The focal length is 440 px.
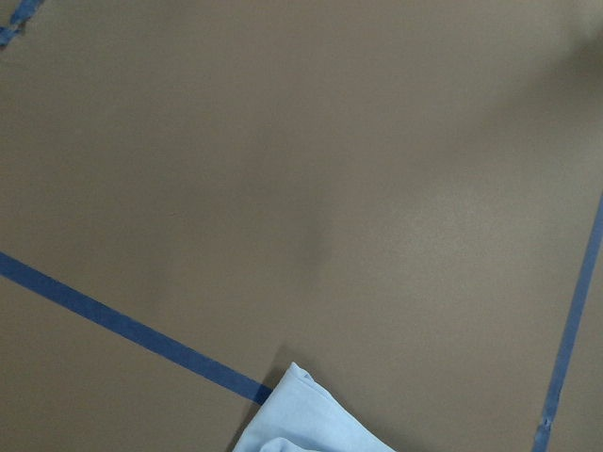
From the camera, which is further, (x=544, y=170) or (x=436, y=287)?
(x=544, y=170)

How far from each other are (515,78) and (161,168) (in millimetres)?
263

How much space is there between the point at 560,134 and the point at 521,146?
0.037 meters

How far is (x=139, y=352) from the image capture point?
23.1cm

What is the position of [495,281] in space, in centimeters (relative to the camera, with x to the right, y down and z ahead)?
(12.6, 3.4, 28.6)

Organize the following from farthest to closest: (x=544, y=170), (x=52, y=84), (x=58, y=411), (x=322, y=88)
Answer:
(x=544, y=170)
(x=322, y=88)
(x=52, y=84)
(x=58, y=411)

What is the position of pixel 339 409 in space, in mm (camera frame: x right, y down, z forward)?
(21, 100, 242)

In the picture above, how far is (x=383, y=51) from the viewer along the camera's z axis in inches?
12.02

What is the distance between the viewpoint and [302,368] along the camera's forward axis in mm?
247

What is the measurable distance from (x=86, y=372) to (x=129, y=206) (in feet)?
0.293

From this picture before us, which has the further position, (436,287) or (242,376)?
(436,287)

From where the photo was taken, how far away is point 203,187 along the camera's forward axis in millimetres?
256

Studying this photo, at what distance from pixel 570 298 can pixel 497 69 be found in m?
0.172

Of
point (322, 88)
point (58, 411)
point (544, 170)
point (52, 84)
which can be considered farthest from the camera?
point (544, 170)

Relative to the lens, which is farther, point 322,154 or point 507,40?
point 507,40

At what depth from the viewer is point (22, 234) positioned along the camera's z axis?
23.0cm

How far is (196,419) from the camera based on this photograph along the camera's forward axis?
0.230 metres

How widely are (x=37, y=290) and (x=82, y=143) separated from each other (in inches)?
3.29

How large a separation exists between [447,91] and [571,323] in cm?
17.9

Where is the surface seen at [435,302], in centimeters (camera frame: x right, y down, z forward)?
(8.3, 4.6, 27.4)

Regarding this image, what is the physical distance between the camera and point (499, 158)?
0.308 meters

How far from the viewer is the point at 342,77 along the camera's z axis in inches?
11.54

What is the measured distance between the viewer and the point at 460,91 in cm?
31.3
